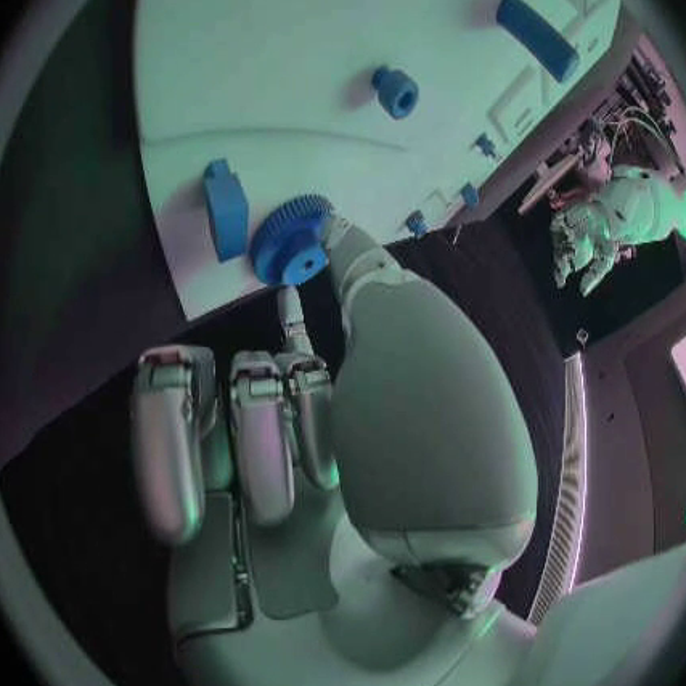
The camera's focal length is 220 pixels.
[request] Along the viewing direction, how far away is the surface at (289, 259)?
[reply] about 12.1 centimeters
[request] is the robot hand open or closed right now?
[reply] partly closed, in a pinch
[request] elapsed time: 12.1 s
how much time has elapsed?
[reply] 12.1 s
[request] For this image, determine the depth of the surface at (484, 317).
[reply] about 94.2 centimeters
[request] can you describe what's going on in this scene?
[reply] a robot hand is pinching a blue gear between its thumb and a finger at the edge of a pale surface. several other blue parts are spread out on that surface. another robotic hand is visible off to the right against a dark background.
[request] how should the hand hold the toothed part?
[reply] pinch it gently, avoiding the teeth
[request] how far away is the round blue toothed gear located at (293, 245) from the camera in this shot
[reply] about 11.8 centimeters
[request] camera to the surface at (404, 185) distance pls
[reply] about 16.3 centimeters
